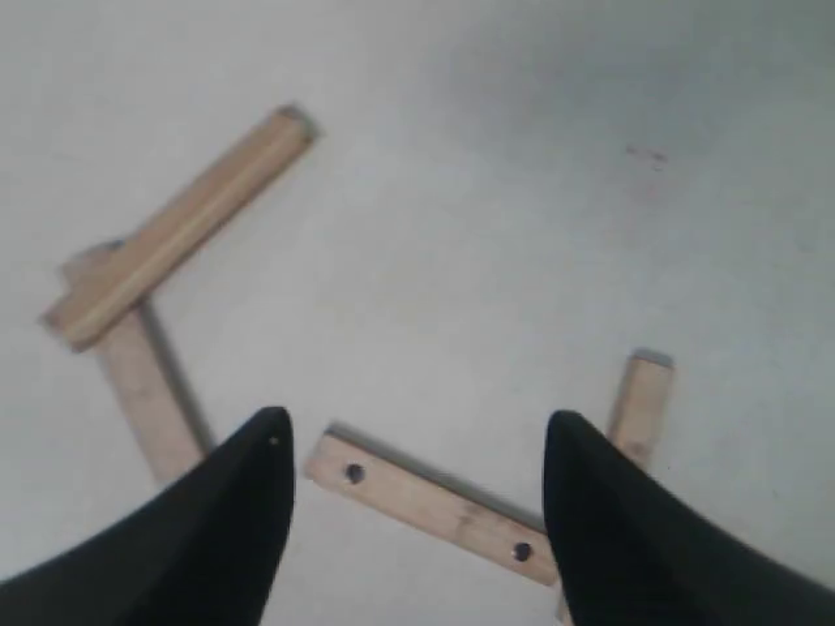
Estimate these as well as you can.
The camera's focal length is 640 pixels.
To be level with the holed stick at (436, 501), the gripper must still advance 97 millimeters.
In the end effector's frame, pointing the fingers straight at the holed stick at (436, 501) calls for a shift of 6 millimeters right and 90 millimeters down.
